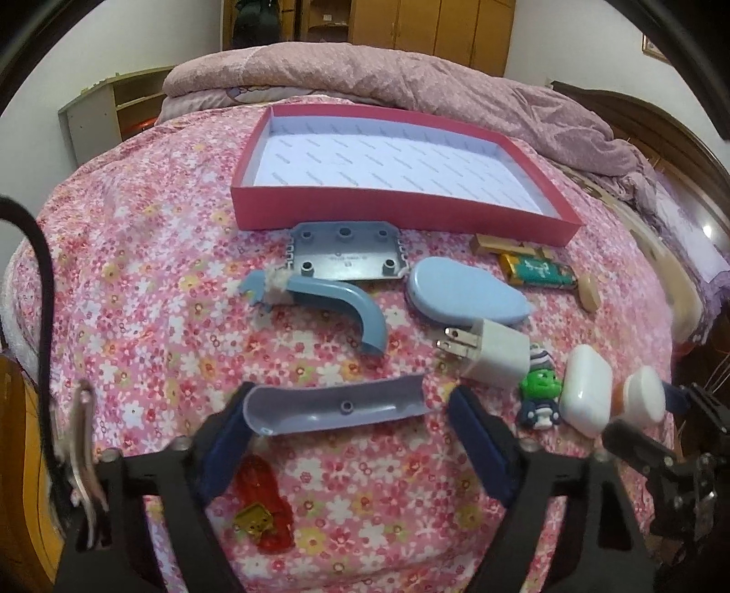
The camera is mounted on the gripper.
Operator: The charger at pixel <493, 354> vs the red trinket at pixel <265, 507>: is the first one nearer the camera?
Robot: No
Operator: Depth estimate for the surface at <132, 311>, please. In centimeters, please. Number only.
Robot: 12.6
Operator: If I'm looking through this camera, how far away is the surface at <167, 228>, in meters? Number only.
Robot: 0.163
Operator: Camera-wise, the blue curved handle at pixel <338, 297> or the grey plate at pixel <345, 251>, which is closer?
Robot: blue curved handle
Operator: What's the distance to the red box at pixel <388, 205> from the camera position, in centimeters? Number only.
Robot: 16.0
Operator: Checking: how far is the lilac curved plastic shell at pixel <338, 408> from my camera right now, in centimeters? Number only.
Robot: 10.5
